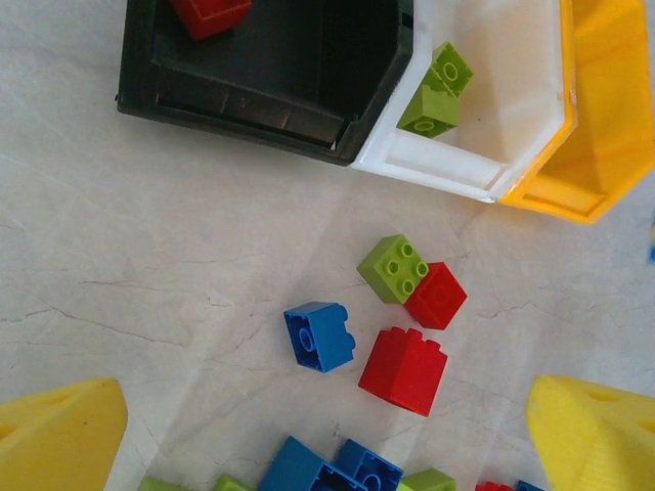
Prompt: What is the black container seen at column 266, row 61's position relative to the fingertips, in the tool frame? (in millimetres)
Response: 33 millimeters left; 67 millimeters up; 193 millimeters forward

